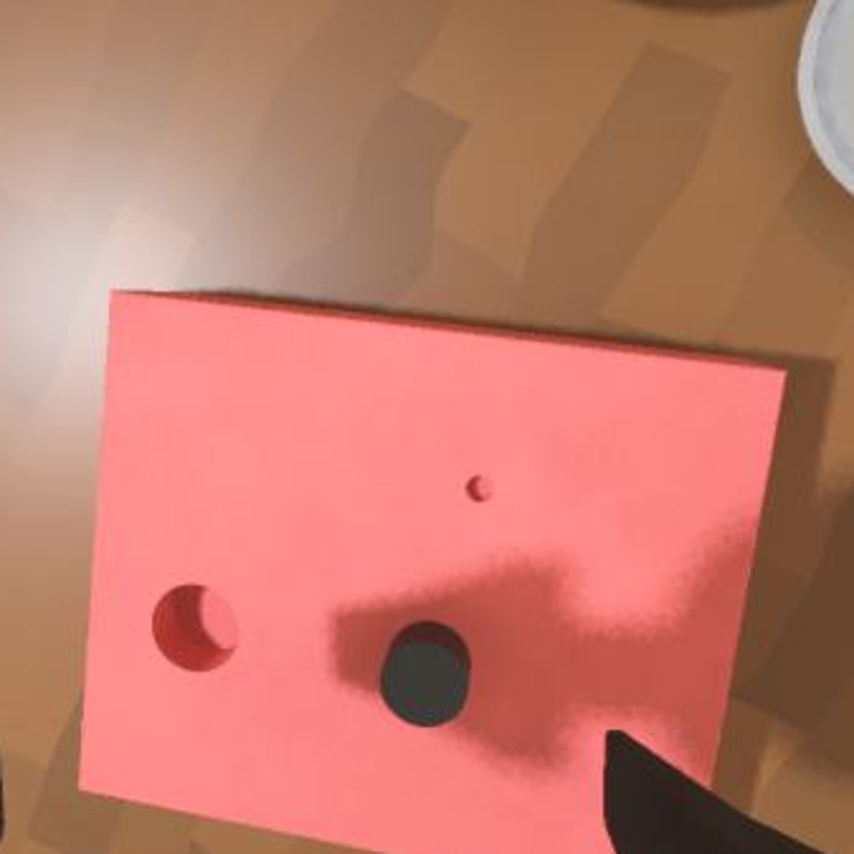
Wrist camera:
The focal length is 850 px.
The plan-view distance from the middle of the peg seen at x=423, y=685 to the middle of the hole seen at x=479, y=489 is 4 cm.
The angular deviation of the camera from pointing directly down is 11°.
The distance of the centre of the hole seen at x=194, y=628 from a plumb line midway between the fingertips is 4 cm.
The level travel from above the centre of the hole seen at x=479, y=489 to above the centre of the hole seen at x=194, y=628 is 8 cm.
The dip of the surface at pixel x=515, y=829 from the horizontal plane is 0°.
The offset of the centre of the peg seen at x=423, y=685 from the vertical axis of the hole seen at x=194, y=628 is 6 cm.
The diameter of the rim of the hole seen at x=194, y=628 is 2 cm.
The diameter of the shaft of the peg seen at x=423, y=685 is 2 cm.
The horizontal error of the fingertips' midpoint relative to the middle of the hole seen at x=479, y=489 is 4 cm.
